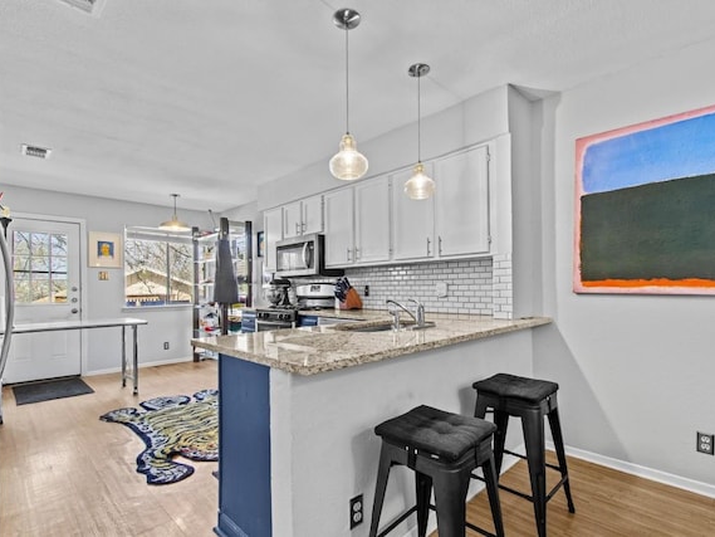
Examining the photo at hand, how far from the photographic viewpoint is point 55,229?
5.49m

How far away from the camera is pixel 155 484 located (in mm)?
2526

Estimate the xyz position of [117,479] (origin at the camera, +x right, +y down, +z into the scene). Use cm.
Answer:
(-151, 133, 259)

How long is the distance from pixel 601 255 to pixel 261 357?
2337 mm

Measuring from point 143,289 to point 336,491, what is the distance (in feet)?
19.0

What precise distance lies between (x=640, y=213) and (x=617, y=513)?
1.73m

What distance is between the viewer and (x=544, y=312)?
303cm

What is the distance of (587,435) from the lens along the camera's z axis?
2827 mm

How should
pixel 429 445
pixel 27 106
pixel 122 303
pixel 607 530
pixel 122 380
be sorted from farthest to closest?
pixel 122 303 > pixel 122 380 > pixel 27 106 > pixel 607 530 > pixel 429 445

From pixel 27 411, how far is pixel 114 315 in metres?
2.09

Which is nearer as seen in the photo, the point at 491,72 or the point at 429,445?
the point at 429,445

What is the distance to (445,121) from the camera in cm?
327

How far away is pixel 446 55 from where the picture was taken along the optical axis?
2.50m

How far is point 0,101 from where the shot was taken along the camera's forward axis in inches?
115

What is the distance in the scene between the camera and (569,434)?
2.91m

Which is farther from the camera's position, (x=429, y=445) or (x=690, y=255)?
(x=690, y=255)

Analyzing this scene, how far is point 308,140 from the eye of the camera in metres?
3.88

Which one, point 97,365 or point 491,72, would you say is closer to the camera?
point 491,72

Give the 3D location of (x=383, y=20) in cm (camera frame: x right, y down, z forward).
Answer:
(14, -130, 215)

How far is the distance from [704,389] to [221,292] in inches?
205

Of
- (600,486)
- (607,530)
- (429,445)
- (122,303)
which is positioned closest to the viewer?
(429,445)

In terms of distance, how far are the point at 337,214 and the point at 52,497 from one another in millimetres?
3114

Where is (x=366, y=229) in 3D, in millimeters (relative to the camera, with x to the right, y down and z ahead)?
(86, -377, 3976)
